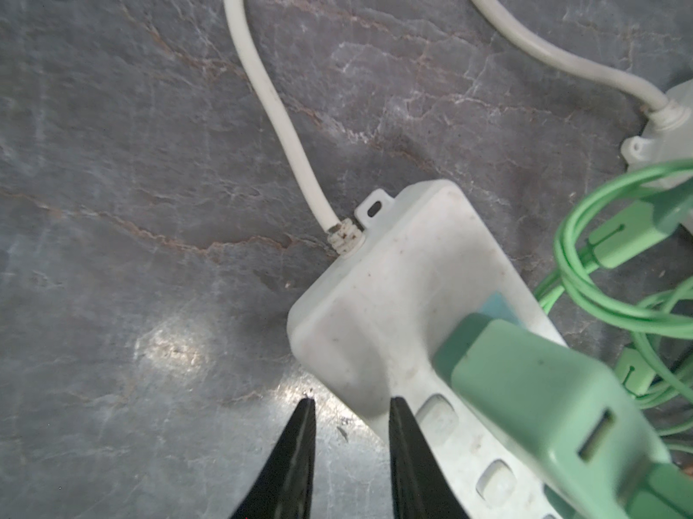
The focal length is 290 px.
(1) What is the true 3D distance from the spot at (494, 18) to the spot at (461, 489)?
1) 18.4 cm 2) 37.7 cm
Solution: 1) 18.4 cm
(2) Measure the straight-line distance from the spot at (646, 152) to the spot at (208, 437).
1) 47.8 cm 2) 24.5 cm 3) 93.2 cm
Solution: 2) 24.5 cm
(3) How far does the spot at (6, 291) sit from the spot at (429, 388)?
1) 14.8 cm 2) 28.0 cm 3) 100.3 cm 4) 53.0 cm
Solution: 1) 14.8 cm
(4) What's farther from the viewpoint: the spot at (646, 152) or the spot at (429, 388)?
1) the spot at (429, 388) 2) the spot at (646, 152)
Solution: 2) the spot at (646, 152)
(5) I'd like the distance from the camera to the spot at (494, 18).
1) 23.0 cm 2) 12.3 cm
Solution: 2) 12.3 cm
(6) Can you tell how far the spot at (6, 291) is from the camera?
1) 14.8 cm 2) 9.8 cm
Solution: 2) 9.8 cm
